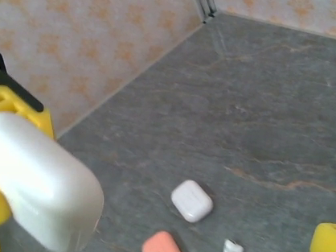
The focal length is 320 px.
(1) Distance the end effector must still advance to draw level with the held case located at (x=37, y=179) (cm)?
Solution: 1.9 centimeters
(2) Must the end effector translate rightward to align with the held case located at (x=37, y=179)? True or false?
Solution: false
